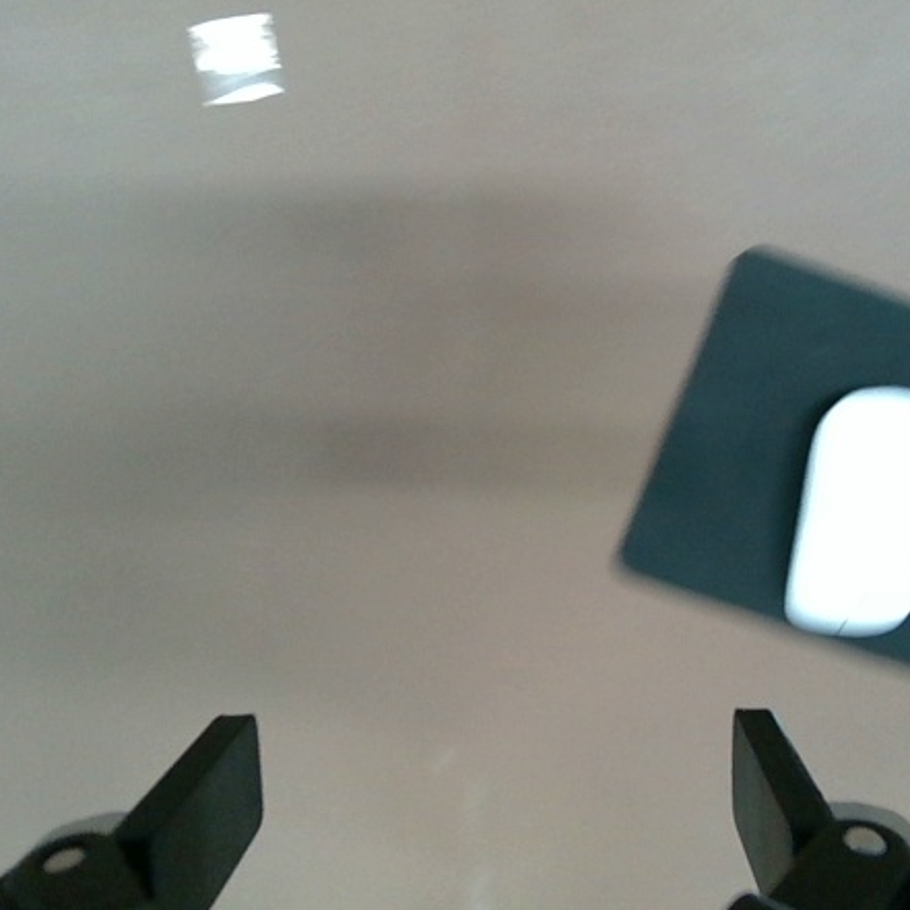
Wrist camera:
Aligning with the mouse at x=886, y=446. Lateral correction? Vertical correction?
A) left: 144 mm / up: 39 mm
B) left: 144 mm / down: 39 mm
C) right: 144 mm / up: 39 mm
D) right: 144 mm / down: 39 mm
C

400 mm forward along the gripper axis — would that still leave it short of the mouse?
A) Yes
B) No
B

